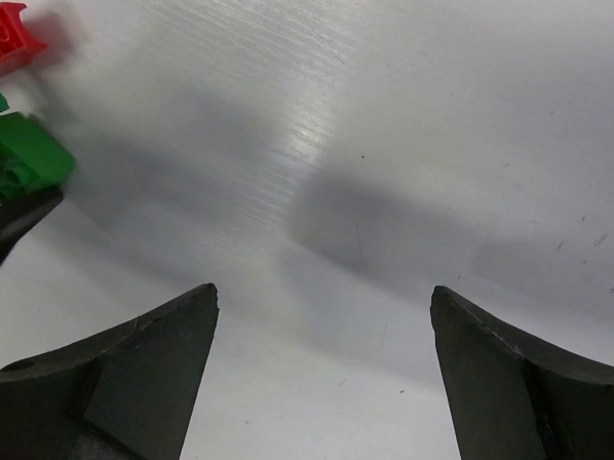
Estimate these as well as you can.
1. After a left-right mirror of this image, would the held green lego at (33, 154) sit in the left or right half?
right
2. Judging by the camera image, is 'the gripper is not to the right of the held green lego at (33, 154)' true or false?
false
